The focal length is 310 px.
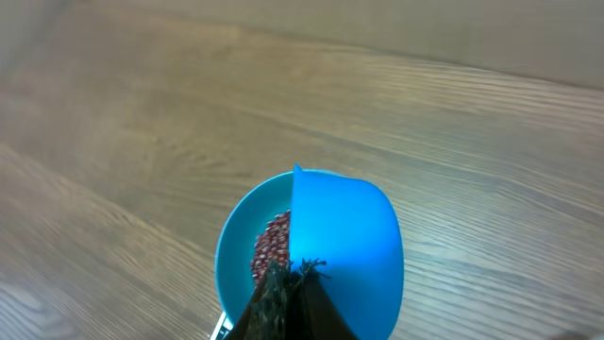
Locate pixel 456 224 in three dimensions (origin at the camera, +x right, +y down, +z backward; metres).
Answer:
(0.180, 0.064, -0.349)

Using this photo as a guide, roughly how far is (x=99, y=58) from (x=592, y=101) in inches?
32.26

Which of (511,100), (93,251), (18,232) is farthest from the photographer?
(18,232)

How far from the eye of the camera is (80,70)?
62.0cm

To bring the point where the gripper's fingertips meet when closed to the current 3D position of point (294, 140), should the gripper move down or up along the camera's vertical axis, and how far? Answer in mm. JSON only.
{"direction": "up", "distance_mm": 75}

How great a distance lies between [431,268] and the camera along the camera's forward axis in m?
0.34

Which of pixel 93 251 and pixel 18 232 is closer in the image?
pixel 93 251

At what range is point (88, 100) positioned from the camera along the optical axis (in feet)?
1.90

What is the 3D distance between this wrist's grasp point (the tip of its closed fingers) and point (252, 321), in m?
0.04

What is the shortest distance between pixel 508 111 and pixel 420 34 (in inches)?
6.02

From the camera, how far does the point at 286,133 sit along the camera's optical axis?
1.474 feet

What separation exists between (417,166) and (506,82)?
6.70 inches

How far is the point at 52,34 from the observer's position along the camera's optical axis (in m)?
0.70

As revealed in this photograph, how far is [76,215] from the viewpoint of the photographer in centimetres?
47.6

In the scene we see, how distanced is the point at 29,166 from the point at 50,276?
0.730 feet

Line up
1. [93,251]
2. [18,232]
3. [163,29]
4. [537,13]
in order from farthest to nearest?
[163,29], [18,232], [93,251], [537,13]

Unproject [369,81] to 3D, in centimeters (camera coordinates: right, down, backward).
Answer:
(10.4, -12.9, -45.3)

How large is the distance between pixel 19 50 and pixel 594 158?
106.0cm

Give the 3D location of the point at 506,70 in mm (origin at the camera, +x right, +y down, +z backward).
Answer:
(278, -132, -407)

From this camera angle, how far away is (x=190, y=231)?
42.1 cm

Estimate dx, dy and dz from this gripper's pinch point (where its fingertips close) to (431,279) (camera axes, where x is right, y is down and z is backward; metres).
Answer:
(0.145, 0.086, -0.238)

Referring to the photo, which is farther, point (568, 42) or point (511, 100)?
point (511, 100)

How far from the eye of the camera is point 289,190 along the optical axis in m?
0.33

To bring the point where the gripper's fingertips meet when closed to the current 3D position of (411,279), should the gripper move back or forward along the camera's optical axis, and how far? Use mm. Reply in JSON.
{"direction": "forward", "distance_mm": 243}

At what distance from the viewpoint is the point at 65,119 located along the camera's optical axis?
0.57 m

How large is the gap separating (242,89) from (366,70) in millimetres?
201

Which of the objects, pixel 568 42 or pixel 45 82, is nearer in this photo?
pixel 568 42
